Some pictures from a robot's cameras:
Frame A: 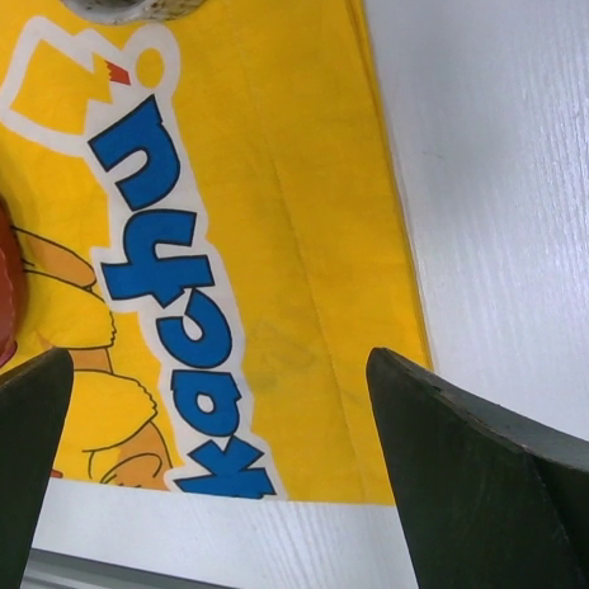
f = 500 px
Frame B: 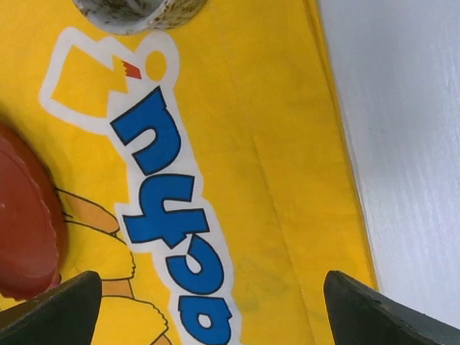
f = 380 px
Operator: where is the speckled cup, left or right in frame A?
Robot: Left.
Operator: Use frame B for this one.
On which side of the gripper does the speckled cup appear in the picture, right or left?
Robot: Left.
